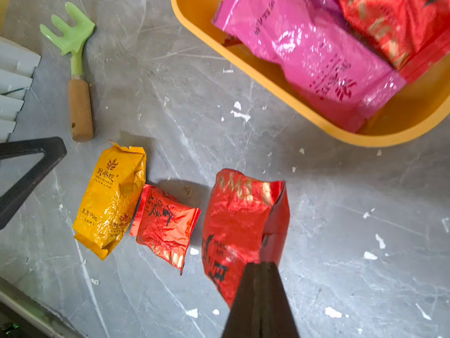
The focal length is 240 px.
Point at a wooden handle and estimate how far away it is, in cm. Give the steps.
Position in the image: (78, 87)
Edge pixels: (77, 79), (83, 141)
Span in the image = sqrt((83 - 77)**2 + (141 - 79)**2) = 62 px
Physical span ~ 8.2 cm
Depth = focal length * physical span / span in the image = 240 * 8.2 / 62 = 31.7 cm
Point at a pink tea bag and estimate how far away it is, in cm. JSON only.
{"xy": [290, 33], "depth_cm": 16.4}
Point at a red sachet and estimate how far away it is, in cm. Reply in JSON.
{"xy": [404, 3], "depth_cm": 14.6}
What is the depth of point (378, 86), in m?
0.174
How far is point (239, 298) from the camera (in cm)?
7.3
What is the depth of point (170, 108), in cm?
29.0
